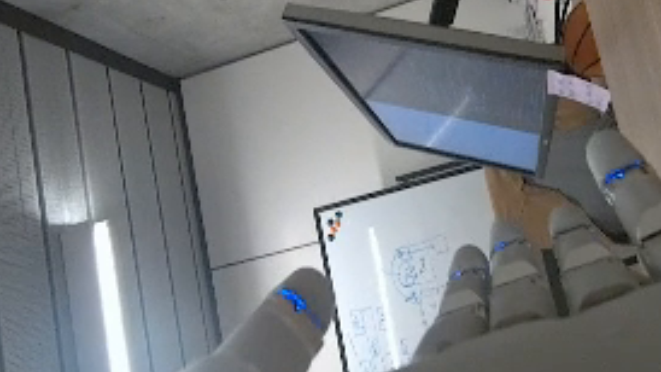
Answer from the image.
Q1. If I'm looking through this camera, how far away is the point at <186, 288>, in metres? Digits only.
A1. 2.449

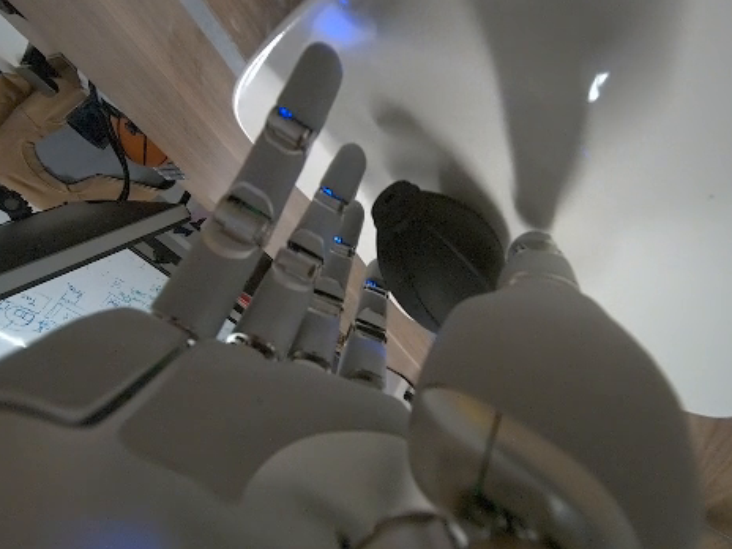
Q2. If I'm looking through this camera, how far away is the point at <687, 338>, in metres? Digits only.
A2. 0.127

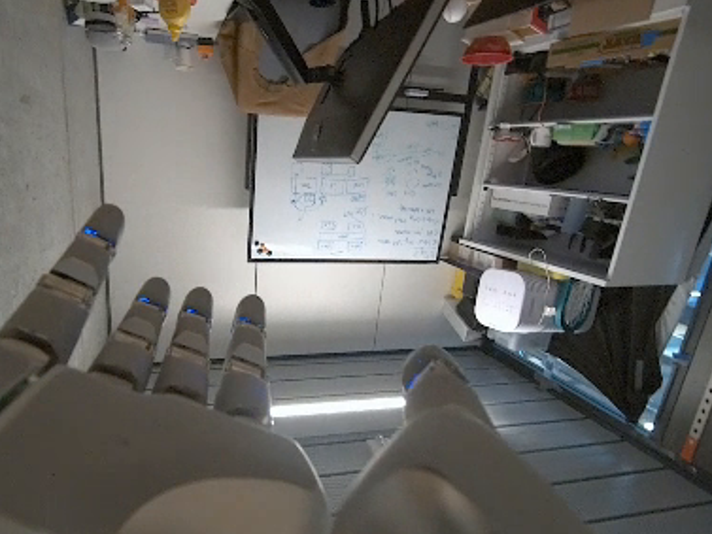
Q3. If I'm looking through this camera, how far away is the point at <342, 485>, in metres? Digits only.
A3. 1.738

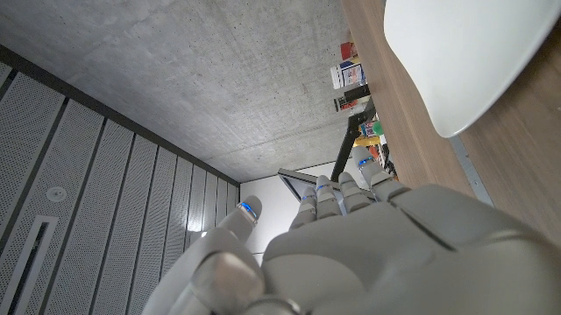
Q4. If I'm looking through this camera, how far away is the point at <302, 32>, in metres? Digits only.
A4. 1.017

